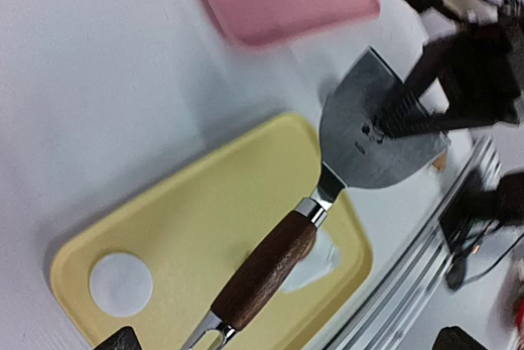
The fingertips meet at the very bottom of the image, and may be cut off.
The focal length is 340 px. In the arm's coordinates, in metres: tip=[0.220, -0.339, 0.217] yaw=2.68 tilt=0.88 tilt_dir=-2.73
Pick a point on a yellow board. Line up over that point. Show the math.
Yellow board: at (193, 227)
Going straight down, the gripper lands at: (140, 276)
Gap right in the image ≈ 0.047 m
Gap up in the image ≈ 0.044 m
Image right, in the arm's axes = (cos(yaw), sin(yaw)) = (cos(2.68), sin(2.68)) = (-0.895, 0.445)
Image up, in the arm's axes = (-sin(yaw), cos(yaw)) = (-0.445, -0.895)
Move = gap right × image right + gap up × image up = 0.047 × (-0.895, 0.445) + 0.044 × (-0.445, -0.895) = (-0.062, -0.018) m
New position = tip + move = (0.220, -0.339) + (-0.062, -0.018) = (0.158, -0.357) m
Distance to move = √((-0.062)² + (-0.018)²) = 0.065 m
Lined up before moving (within 0.02 m)? 0.065 ≥ 0.02, so no
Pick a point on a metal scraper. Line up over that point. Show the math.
Metal scraper: at (361, 158)
Going straight down, the gripper lands at: (140, 276)
Gap right in the image ≈ 0.109 m
Gap up in the image ≈ 0.088 m
Image right, in the arm's axes = (cos(yaw), sin(yaw)) = (cos(2.68), sin(2.68)) = (-0.895, 0.445)
Image up, in the arm's axes = (-sin(yaw), cos(yaw)) = (-0.445, -0.895)
Move = gap right × image right + gap up × image up = 0.109 × (-0.895, 0.445) + 0.088 × (-0.445, -0.895) = (-0.137, -0.030) m
New position = tip + move = (0.220, -0.339) + (-0.137, -0.030) = (0.083, -0.369) m
Distance to move = √((-0.137)² + (-0.030)²) = 0.140 m
Lined up before moving (within 0.02 m)? 0.140 ≥ 0.02, so no
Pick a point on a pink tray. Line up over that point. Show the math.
Pink tray: at (258, 12)
Going straight down, the gripper lands at: (140, 276)
Gap right in the image ≈ 0.097 m
Gap up in the image ≈ 0.276 m
Image right, in the arm's axes = (cos(yaw), sin(yaw)) = (cos(2.68), sin(2.68)) = (-0.895, 0.445)
Image up, in the arm's axes = (-sin(yaw), cos(yaw)) = (-0.445, -0.895)
Move = gap right × image right + gap up × image up = 0.097 × (-0.895, 0.445) + 0.276 × (-0.445, -0.895) = (-0.210, -0.204) m
New position = tip + move = (0.220, -0.339) + (-0.210, -0.204) = (0.010, -0.543) m
Distance to move = √((-0.210)² + (-0.204)²) = 0.293 m
Lined up before moving (within 0.02 m)? 0.293 ≥ 0.02, so no
